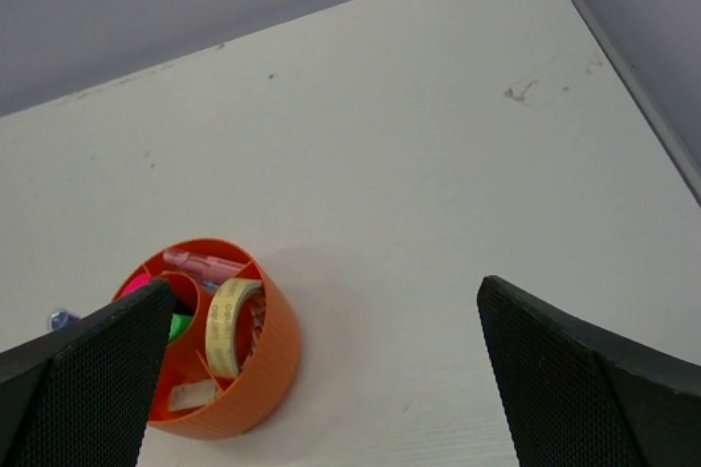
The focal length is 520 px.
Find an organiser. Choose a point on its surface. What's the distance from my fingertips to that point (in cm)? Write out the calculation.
Where the fingertips would meet: pixel (324, 280), depth ≈ 14.9 cm
Organiser: pixel (268, 348), depth ≈ 37.7 cm
Ahead = object depth - fingertip depth = 37.7 - 14.9 = 22.8 cm
Right of the fingertips ≈ -4.3 cm
Down from the fingertips ≈ 7.7 cm
Total distance = √(ahead² + right² + down²) = √(22.8² + (-4.3)² + 7.7²) = 24.4 cm
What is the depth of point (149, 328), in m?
0.133
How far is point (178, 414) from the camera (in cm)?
41.1
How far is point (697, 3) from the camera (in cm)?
43.1
